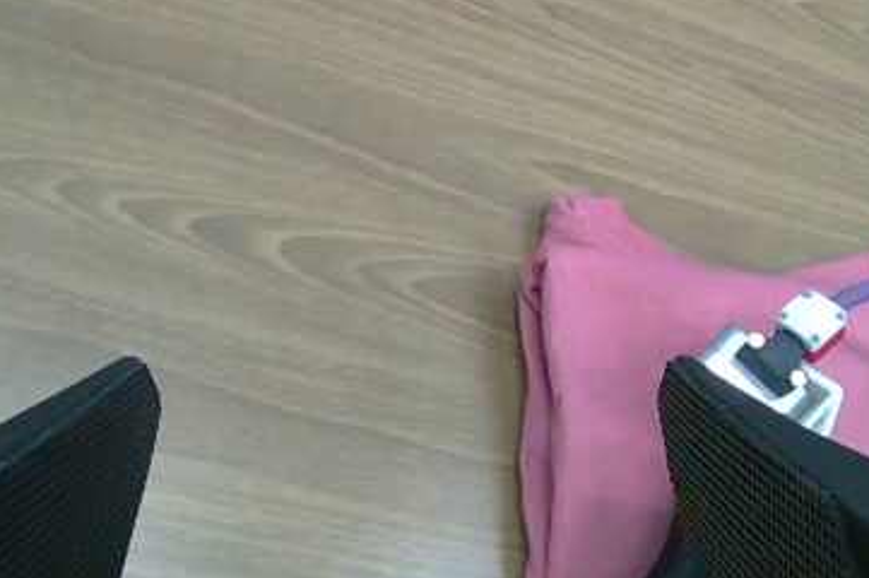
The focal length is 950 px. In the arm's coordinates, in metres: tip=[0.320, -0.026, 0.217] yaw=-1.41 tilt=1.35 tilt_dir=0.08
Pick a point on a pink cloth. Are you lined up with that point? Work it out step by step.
Pink cloth: pixel (615, 302)
Going straight down, the gripper lands at: (219, 554)
Offset right in the picture ≈ 0.148 m
Offset up in the picture ≈ 0.105 m
Picture right, in the arm's axes = (cos(yaw), sin(yaw)) = (cos(-1.41), sin(-1.41)) = (0.160, -0.987)
Picture up, in the arm's axes = (-sin(yaw), cos(yaw)) = (0.987, 0.160)
Move = offset right × picture right + offset up × picture up = 0.148 × (0.160, -0.987) + 0.105 × (0.987, 0.160) = (0.127, -0.129) m
Target = tip + move = (0.320, -0.026) + (0.127, -0.129) = (0.447, -0.155) m
Distance to move = √(0.127² + (-0.129)²) = 0.181 m
Lined up (within 0.02 m)? 0.181 ≥ 0.02, so no
